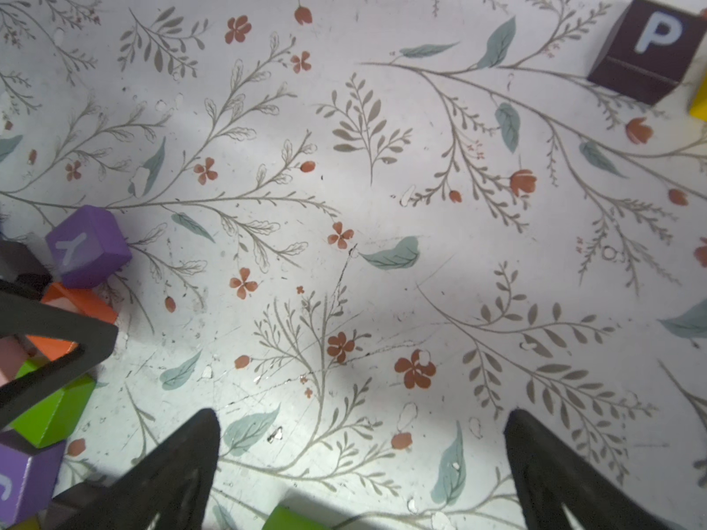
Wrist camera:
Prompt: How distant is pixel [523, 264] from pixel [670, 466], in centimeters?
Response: Somewhere around 9.0 cm.

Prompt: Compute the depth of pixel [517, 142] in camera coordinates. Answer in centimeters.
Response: 13.6 cm, roughly.

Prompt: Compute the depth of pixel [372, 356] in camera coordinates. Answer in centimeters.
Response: Looks like 13.9 cm.

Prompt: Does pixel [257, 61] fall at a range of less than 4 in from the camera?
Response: No

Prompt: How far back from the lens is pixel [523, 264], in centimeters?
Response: 13.1 cm or so.

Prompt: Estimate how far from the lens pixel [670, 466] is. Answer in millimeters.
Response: Roughly 113 mm.

